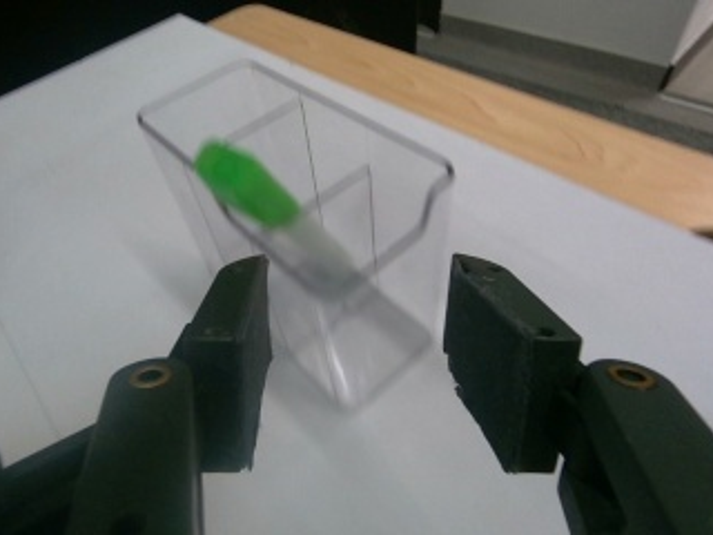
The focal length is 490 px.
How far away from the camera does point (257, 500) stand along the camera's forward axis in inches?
7.65

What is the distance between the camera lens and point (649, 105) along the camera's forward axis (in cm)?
141.4

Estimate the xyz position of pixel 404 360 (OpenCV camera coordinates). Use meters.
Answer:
(0.022, 0.044, 0.232)

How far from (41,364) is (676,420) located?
0.903ft

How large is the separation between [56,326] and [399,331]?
19.1 centimetres

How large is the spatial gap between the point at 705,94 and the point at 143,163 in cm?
155.2

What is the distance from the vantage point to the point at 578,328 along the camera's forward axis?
0.782 feet

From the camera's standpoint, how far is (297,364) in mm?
231

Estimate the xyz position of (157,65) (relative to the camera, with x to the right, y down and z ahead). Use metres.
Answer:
(-0.191, -0.193, 0.447)

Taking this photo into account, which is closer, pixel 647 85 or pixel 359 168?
pixel 359 168

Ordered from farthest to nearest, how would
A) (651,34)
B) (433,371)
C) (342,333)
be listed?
(651,34) → (433,371) → (342,333)

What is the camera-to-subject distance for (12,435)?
0.217 m

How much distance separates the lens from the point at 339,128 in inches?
7.65

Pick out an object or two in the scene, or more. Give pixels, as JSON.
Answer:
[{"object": "tube", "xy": [261, 201]}, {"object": "clear divided box", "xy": [335, 257]}]

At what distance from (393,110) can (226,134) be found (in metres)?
0.171

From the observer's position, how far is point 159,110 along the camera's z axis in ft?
0.671

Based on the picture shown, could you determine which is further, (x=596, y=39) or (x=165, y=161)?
(x=596, y=39)

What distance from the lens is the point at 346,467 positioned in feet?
0.661
